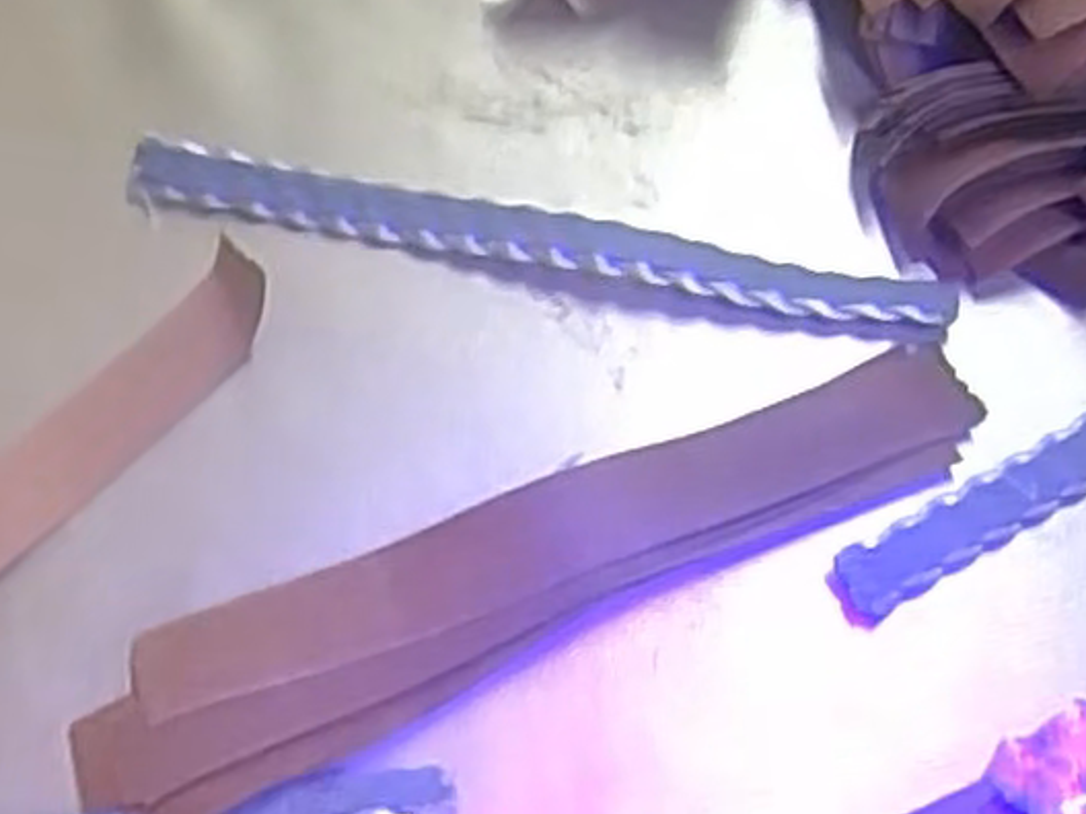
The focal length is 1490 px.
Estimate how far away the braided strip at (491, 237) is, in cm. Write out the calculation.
Opposite edges: (128, 170), (952, 325)
True size ≈ 17.4 cm
Apparent size = √((952 - 128)² + (325 - 170)²) = 838 px
Distance = focal length × true size / apparent size = 1490 × 17.4 / 838 = 30.9 cm
